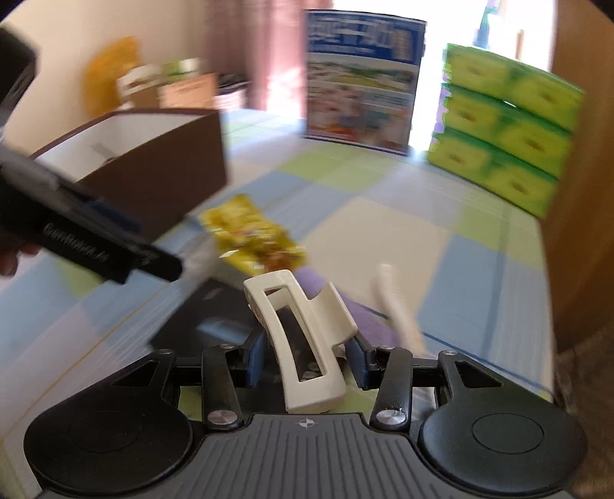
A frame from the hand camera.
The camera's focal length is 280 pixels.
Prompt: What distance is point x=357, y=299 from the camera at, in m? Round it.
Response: 0.26 m.

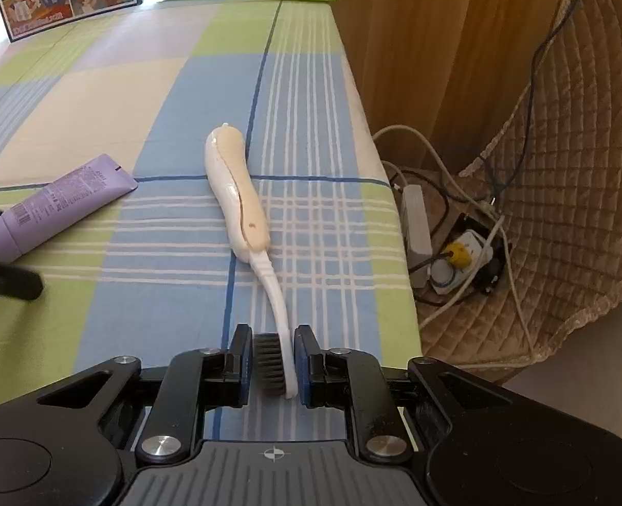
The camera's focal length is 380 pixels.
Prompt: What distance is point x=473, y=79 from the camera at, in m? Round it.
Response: 0.66 m.

